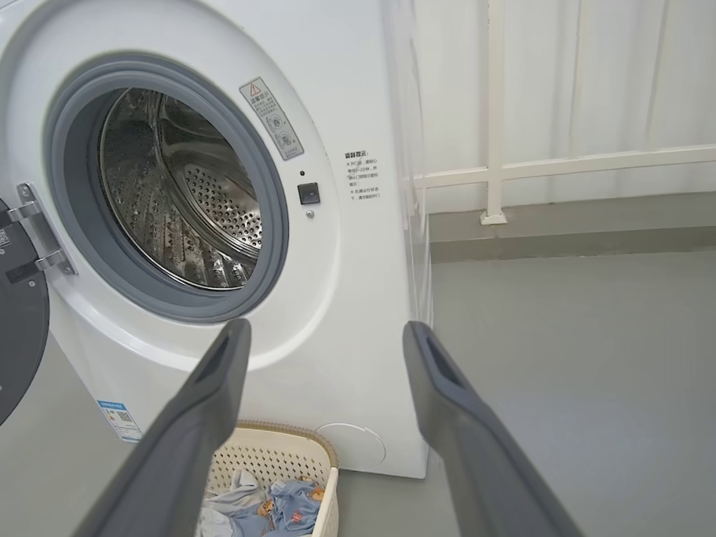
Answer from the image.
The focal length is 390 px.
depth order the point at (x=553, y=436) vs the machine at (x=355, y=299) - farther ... point at (x=553, y=436)
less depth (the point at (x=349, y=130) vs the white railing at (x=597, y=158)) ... point at (x=349, y=130)
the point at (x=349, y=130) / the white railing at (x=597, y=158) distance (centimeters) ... 95.6
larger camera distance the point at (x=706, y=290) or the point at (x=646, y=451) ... point at (x=706, y=290)
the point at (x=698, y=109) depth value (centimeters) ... 98.7
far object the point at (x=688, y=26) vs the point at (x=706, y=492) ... point at (x=688, y=26)
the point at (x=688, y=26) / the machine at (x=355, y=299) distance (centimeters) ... 105.9
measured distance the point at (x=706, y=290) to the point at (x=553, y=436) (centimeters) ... 58.3
